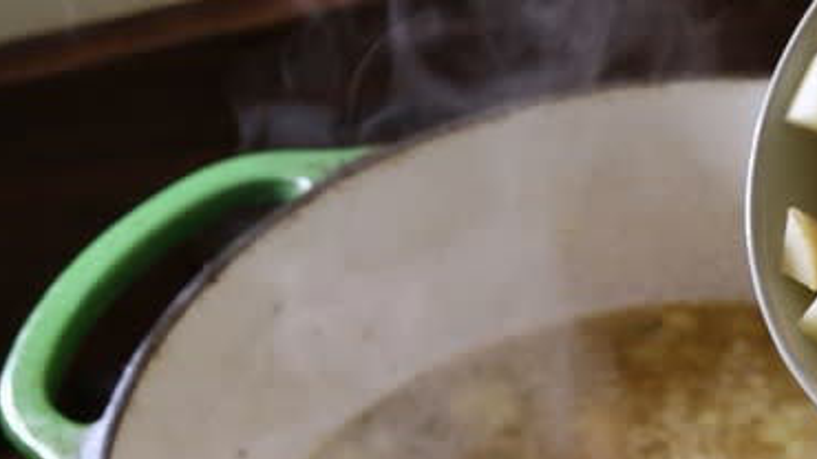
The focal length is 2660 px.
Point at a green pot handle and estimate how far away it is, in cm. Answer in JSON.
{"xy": [113, 276], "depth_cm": 62.0}
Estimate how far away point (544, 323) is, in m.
0.747
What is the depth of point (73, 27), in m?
0.730
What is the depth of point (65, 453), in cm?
58.4
